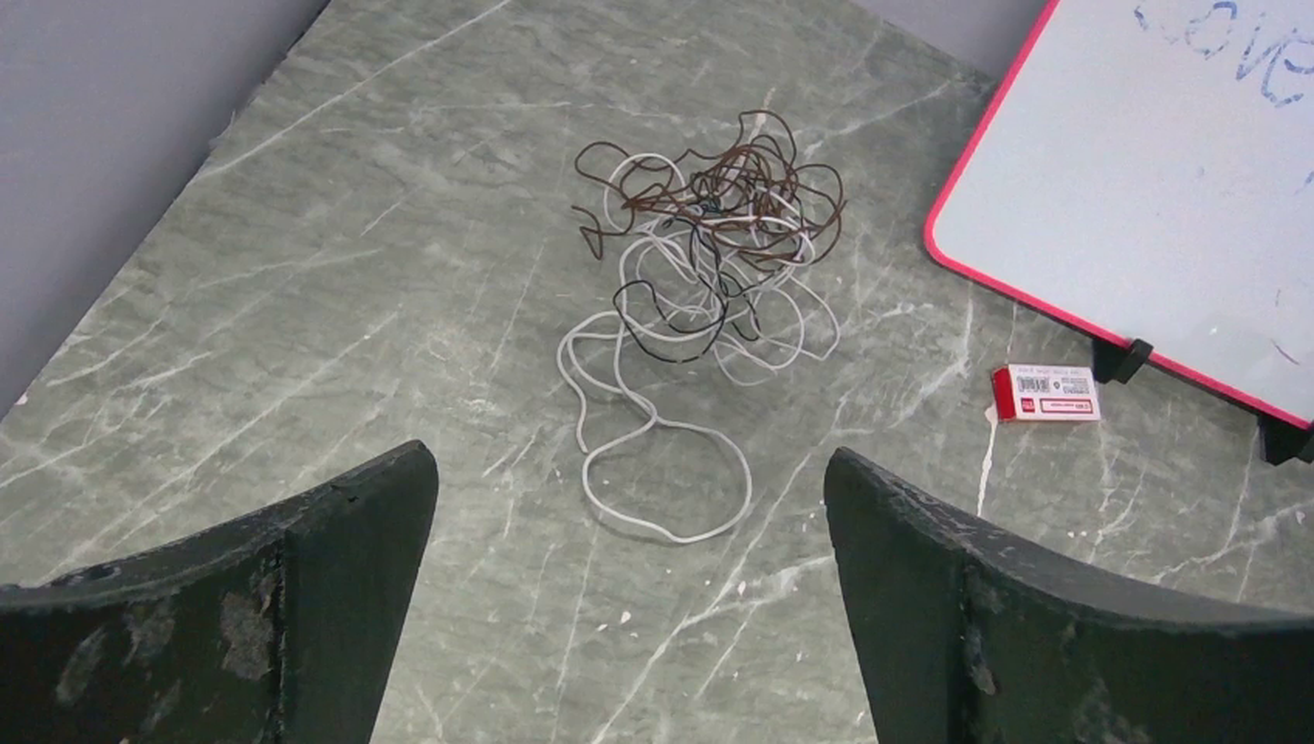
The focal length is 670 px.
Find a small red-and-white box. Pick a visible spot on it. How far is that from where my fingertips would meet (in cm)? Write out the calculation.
Where the fingertips would meet: pixel (627, 455), depth ≈ 14.9 cm
Small red-and-white box: pixel (1042, 394), depth ≈ 44.1 cm
Forward = object depth − fingertip depth = 44.1 − 14.9 = 29.2 cm
Right of the fingertips ≈ 26.3 cm
Down from the fingertips ≈ -0.5 cm
Total distance = √(forward² + right² + down²) = √(29.2² + 26.3² + (-0.5)²) = 39.3 cm
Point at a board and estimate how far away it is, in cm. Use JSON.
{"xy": [1124, 208], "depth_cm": 43.2}
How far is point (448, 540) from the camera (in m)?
0.34
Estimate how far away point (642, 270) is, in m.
0.41
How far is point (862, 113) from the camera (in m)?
0.50
